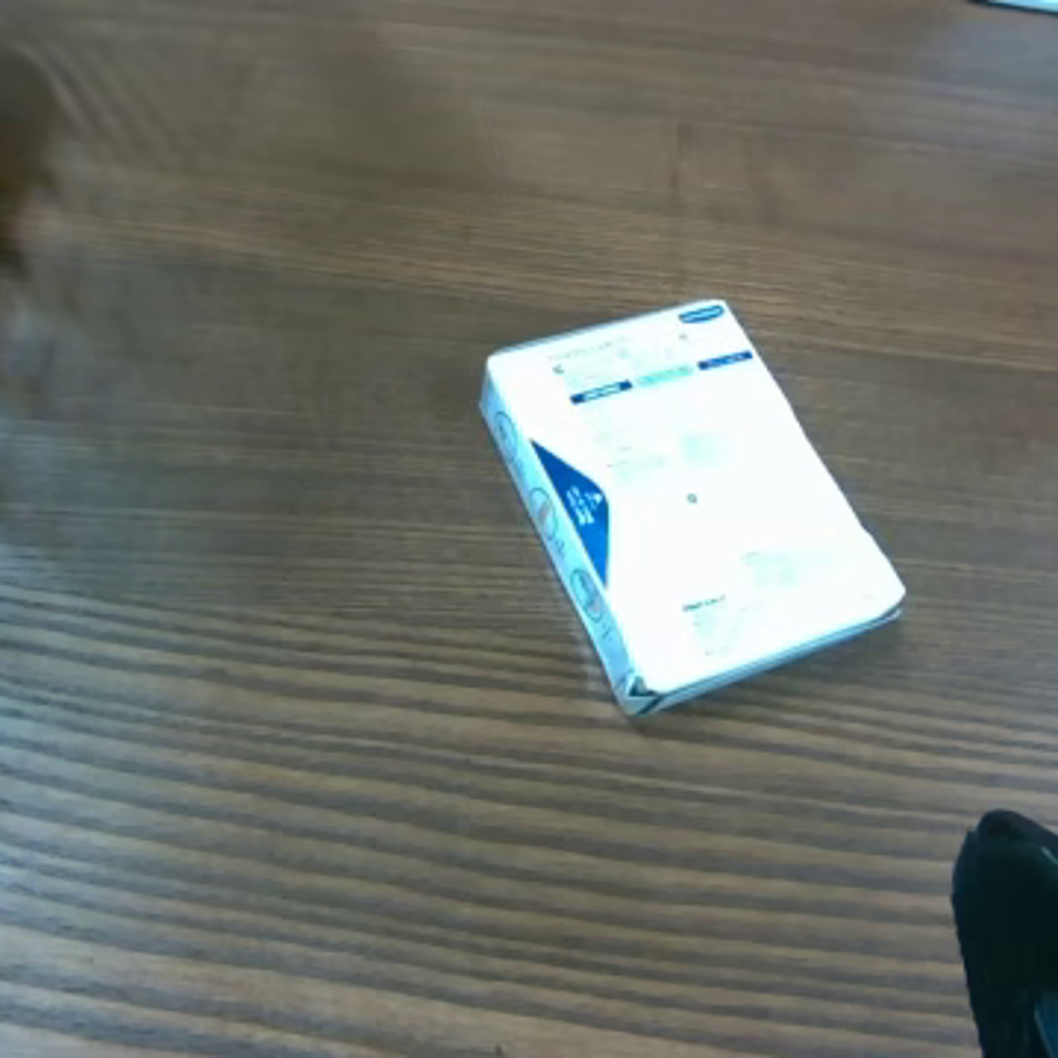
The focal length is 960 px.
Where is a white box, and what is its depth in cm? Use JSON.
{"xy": [721, 562], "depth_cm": 24.9}
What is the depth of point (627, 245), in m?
0.33
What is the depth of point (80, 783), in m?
0.23
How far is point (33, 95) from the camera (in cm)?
33.9
